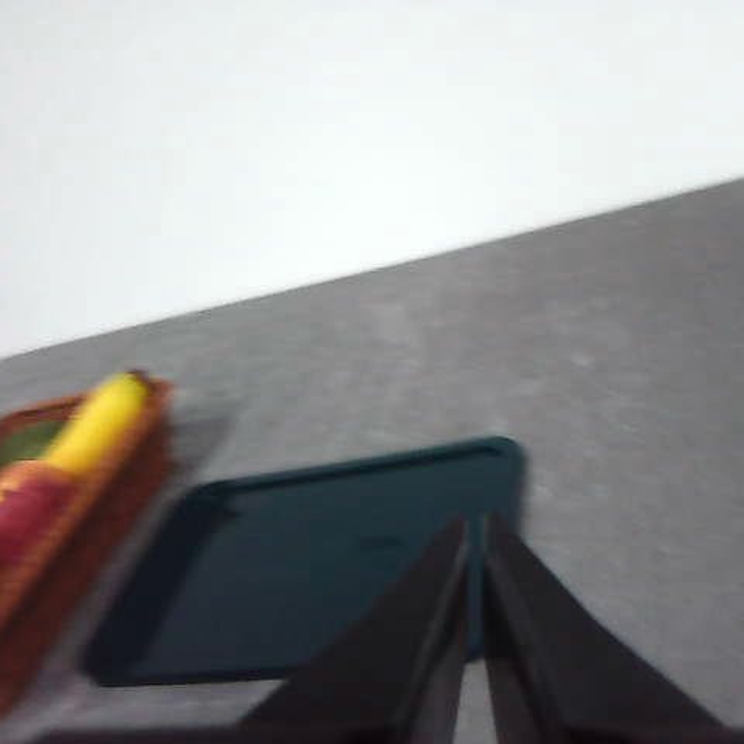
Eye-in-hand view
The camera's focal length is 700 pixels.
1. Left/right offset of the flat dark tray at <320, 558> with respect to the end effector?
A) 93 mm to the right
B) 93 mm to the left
B
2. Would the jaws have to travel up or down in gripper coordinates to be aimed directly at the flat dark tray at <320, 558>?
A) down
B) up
A
